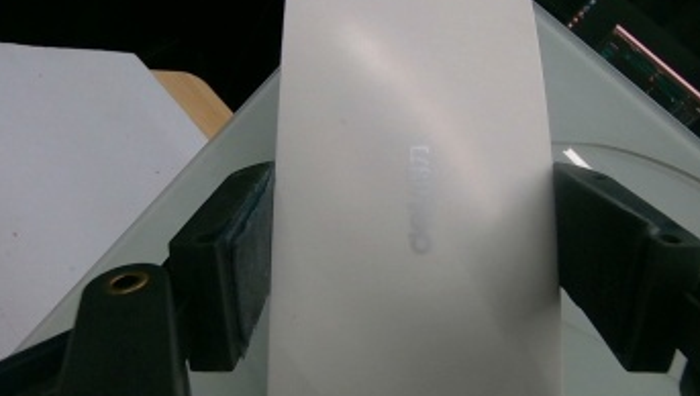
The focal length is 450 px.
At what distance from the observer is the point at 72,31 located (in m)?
1.19

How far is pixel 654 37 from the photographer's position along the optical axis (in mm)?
1310

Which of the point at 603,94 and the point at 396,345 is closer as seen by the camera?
the point at 396,345

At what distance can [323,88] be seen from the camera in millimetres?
96

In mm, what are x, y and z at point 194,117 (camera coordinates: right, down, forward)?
(-176, -92, 513)

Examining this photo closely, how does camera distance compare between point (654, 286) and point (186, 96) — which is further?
point (186, 96)

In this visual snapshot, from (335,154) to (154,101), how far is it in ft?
1.42

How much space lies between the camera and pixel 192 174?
0.16 metres

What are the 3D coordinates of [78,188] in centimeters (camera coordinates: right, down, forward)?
(-20.0, -0.7, 34.0)

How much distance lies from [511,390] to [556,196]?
0.134ft

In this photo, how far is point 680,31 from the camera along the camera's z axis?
1.43m

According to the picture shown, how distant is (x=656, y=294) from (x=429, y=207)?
1.67 inches

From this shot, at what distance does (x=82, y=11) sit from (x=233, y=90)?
18.37 inches

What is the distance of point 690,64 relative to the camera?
4.172 ft

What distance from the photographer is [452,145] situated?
93 mm

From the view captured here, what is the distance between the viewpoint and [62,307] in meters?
0.17

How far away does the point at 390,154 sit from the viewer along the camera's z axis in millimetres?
94

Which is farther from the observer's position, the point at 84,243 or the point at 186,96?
the point at 186,96

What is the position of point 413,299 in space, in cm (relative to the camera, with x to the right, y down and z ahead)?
(1.3, 2.1, 9.1)

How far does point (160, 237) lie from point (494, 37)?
13.0cm

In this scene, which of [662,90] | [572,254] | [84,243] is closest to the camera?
[572,254]

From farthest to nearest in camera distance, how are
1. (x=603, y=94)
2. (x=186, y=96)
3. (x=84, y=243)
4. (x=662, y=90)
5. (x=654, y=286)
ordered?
(x=662, y=90) > (x=186, y=96) > (x=84, y=243) > (x=603, y=94) > (x=654, y=286)

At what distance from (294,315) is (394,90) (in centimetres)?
5.2
